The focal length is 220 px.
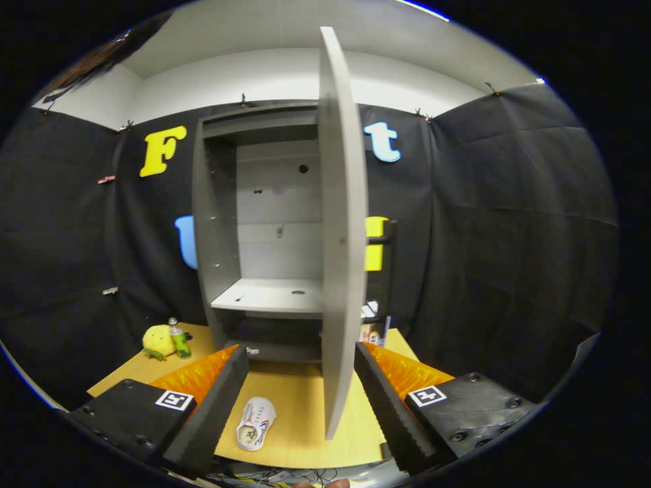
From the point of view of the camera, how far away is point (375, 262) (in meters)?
1.061

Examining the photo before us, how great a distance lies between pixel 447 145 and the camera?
0.899 metres

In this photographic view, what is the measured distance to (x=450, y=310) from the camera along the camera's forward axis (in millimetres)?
936

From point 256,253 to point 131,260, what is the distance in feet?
2.308

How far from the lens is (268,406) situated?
394 millimetres

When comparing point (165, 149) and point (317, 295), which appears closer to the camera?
point (317, 295)

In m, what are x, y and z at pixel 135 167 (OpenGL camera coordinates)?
(-0.912, 0.458, -0.731)

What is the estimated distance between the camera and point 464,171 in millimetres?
833

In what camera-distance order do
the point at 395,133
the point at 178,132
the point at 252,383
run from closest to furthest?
1. the point at 252,383
2. the point at 178,132
3. the point at 395,133

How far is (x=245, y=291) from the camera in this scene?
64.9 centimetres

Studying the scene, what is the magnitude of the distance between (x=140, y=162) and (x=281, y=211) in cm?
80.8

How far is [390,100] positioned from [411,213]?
763mm

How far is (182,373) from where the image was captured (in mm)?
78

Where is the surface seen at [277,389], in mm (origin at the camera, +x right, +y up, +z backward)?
(-134, -505, -524)

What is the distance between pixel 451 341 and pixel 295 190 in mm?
1083

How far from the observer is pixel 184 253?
33.10 inches

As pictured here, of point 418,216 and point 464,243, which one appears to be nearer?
point 464,243
